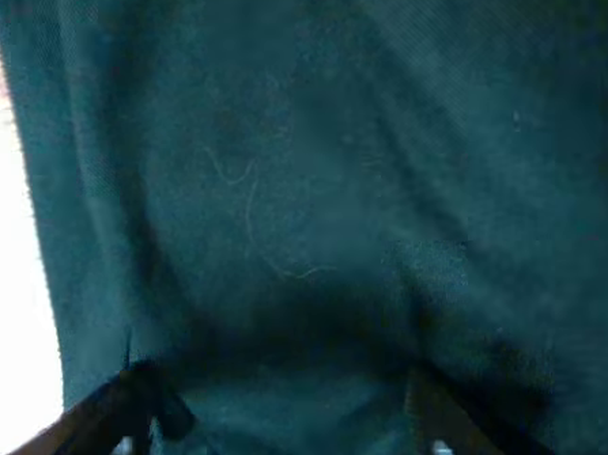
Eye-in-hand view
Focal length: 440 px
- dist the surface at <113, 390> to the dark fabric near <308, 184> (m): 0.051
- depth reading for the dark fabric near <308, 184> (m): 0.086
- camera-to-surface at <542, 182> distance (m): 0.075
